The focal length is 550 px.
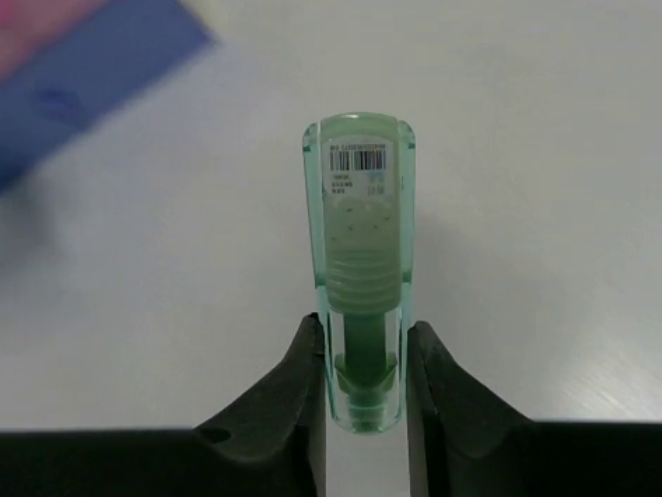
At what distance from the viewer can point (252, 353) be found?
0.347 meters

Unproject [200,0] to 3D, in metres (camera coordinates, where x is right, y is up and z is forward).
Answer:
(-0.096, 0.184, 0.417)

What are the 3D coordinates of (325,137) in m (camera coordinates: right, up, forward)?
(-0.001, 0.025, 0.125)

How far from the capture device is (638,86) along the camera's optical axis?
294mm

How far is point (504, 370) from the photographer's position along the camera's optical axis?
29.2 cm

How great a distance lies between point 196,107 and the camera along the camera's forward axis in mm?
399

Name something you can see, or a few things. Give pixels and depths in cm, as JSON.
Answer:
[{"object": "green marker", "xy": [360, 224], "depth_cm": 12.9}]

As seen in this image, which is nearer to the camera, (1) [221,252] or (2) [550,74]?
(2) [550,74]

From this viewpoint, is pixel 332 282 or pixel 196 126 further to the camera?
pixel 196 126

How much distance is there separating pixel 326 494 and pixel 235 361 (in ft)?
0.318

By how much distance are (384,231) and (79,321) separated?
333 mm

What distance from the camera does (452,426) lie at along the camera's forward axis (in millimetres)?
78

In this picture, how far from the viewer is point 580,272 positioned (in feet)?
0.944

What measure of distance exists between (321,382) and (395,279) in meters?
0.034

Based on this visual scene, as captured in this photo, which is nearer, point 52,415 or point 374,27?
point 374,27

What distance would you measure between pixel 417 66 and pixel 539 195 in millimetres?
114

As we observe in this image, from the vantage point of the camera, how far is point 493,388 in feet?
0.960

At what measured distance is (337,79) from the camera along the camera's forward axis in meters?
0.364
